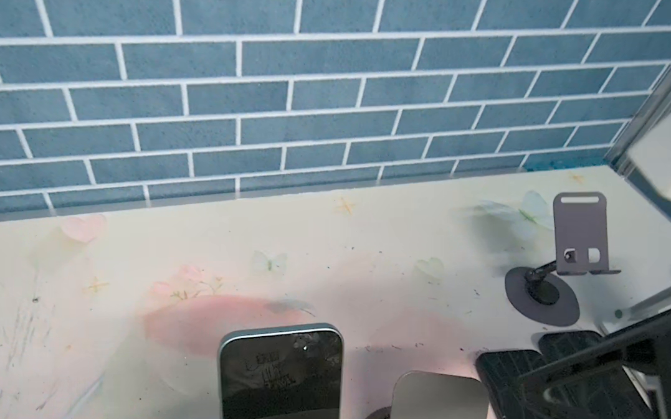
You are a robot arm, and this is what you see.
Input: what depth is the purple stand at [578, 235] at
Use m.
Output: 0.474
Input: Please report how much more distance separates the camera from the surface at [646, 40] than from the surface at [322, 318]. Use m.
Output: 0.221
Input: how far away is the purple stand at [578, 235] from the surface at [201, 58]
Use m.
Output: 0.429
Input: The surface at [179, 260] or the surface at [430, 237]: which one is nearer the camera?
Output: surface at [179, 260]
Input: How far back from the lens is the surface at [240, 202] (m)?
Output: 0.537
